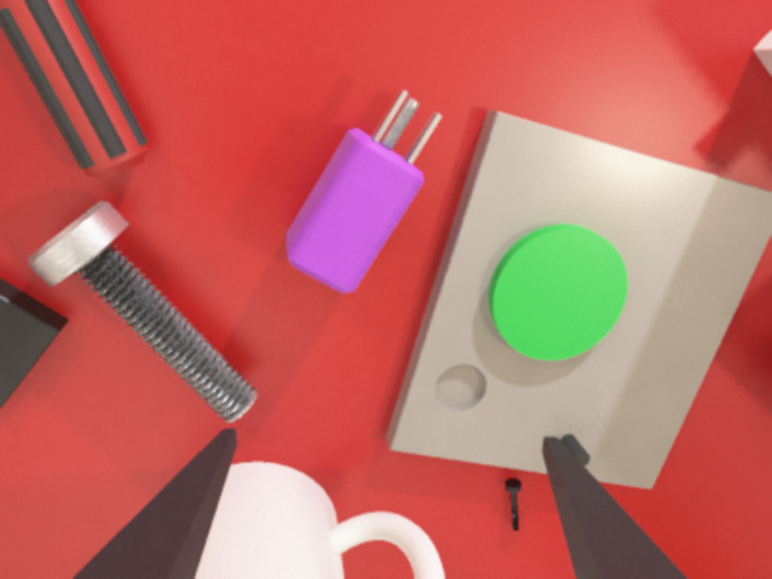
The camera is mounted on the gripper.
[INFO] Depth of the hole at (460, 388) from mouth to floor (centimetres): 0.4
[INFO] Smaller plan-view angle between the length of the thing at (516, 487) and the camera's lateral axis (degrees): 83
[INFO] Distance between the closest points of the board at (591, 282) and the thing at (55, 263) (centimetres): 5.7
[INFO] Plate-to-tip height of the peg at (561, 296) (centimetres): 0.6
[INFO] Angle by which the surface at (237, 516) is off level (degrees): 90
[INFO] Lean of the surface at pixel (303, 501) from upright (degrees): 0
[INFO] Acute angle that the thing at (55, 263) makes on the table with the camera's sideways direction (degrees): 54
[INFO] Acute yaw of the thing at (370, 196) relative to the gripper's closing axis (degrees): 58
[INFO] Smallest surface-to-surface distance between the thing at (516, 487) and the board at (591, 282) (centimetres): 0.9
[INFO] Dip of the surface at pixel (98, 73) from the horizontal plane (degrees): 53
